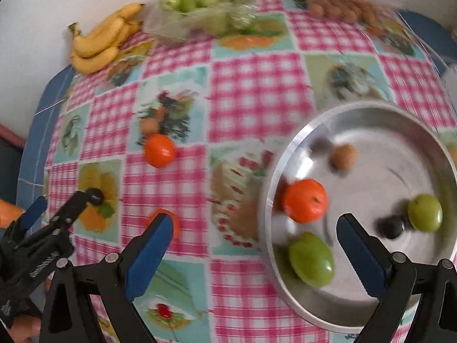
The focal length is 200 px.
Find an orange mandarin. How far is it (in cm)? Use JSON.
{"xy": [305, 200], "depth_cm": 15.7}
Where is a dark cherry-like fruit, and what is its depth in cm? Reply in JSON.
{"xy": [392, 226], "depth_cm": 15.1}
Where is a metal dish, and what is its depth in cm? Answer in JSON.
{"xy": [369, 117], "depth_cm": 18.4}
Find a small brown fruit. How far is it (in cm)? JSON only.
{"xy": [343, 156], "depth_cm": 17.8}
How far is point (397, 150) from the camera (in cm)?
18.7
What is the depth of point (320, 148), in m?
0.19
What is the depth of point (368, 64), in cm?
22.6
